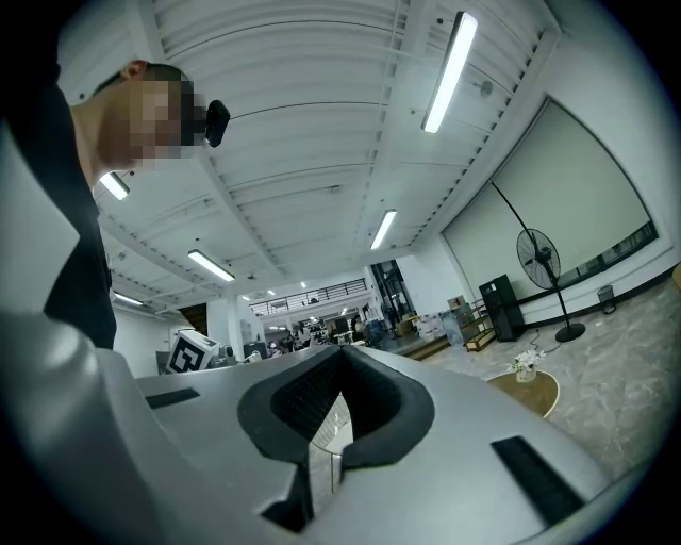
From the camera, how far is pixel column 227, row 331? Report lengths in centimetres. 371.5 centimetres
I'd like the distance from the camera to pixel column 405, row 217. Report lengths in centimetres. 335.2 centimetres
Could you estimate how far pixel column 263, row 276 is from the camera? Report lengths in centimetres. 390.6 centimetres
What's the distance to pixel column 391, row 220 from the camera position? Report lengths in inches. 103.8 inches
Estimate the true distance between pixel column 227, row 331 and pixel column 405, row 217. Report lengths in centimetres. 541.1 centimetres
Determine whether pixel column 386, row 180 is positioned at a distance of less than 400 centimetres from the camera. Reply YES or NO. YES
